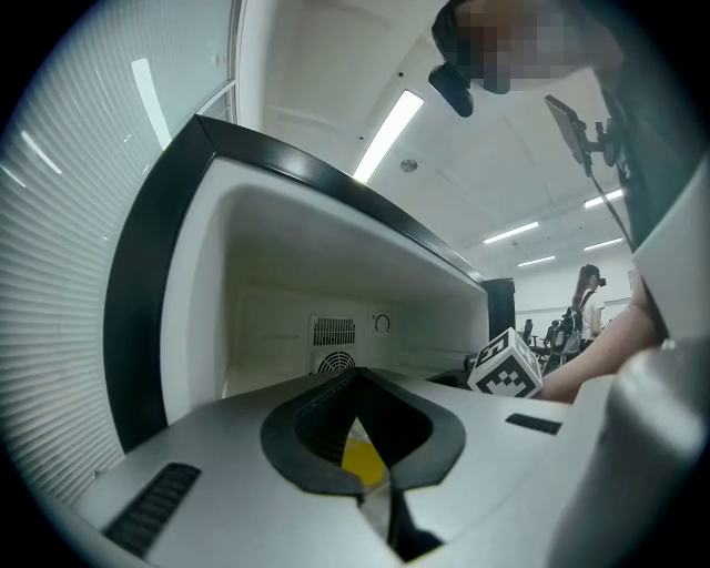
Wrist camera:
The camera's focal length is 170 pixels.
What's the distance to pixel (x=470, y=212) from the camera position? around 282.7 cm
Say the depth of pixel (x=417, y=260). around 12.4 cm
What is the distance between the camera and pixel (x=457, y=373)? around 22.8 cm
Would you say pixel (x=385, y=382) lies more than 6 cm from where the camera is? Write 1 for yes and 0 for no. 1
